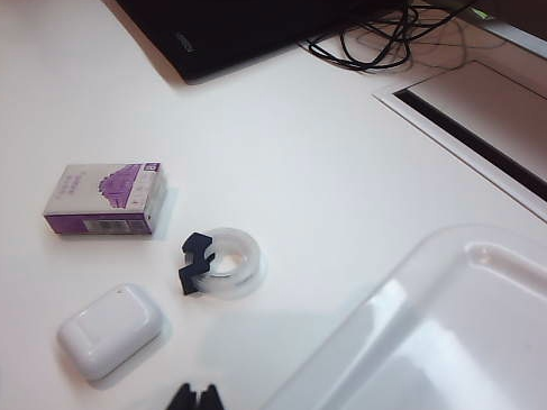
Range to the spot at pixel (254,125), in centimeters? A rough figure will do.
45cm from the camera.
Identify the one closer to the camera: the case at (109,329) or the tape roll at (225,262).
That's the case.
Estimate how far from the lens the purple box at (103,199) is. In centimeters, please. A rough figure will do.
36cm or so.
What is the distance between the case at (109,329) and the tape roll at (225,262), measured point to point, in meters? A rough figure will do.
Just about 0.08m.
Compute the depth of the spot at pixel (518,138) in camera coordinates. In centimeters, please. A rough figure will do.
41cm from the camera.
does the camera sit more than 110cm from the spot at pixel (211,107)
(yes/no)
No.
